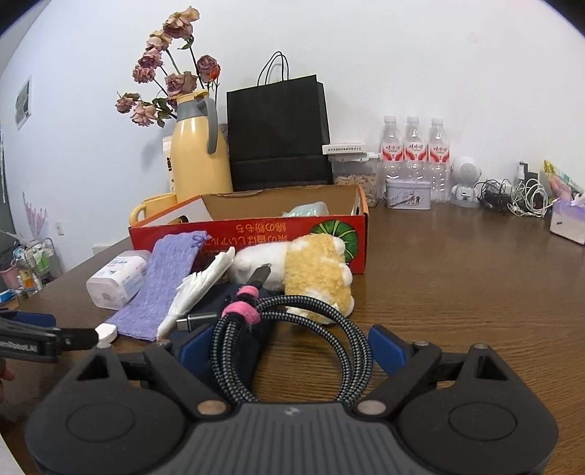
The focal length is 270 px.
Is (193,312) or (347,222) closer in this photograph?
(193,312)

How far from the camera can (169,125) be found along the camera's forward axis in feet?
2.606

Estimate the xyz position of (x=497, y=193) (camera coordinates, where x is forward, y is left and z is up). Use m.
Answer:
(0.540, -0.528, 0.181)

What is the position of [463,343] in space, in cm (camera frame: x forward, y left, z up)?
(18.4, -13.9, -6.6)

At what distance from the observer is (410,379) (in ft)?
0.222

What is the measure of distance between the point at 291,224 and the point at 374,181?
37.9 cm

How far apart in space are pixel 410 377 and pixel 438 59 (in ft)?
2.666

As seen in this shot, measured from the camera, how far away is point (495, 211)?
21.45 inches

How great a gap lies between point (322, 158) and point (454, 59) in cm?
49.8

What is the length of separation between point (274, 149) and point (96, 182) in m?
0.939

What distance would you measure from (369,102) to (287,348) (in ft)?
2.225

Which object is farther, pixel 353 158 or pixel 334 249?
pixel 353 158

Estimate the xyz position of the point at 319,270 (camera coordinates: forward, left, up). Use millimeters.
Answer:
(215, -20, -6)

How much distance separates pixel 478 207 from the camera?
0.583 metres

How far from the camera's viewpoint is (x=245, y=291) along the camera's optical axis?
16.3cm

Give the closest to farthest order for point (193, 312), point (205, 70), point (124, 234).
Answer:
point (193, 312) → point (205, 70) → point (124, 234)

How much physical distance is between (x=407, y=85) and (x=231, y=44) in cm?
53.7

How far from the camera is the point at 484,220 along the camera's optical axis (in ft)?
1.591

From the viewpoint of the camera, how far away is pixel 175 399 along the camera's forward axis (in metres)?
0.060

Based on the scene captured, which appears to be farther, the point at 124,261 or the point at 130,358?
the point at 124,261

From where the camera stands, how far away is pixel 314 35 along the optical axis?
56.0 cm

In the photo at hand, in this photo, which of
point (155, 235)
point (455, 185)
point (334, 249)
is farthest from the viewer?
point (455, 185)

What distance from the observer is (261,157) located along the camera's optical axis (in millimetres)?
655
